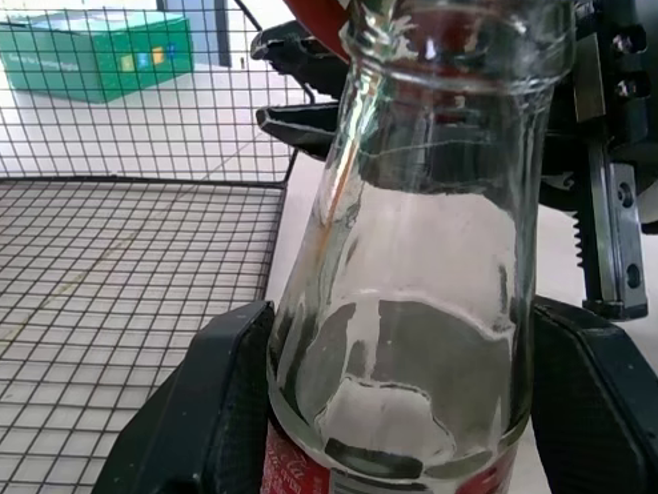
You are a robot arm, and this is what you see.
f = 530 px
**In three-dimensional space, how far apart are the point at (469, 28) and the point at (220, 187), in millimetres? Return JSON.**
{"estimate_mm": 344}

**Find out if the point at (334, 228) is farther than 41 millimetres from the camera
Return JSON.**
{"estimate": true}

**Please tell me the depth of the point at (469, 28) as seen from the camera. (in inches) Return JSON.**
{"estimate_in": 2.6}

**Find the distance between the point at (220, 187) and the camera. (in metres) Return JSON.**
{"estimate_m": 0.396}

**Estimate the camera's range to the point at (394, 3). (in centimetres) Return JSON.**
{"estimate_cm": 6.8}

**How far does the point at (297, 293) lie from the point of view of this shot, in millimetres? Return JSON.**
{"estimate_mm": 87}

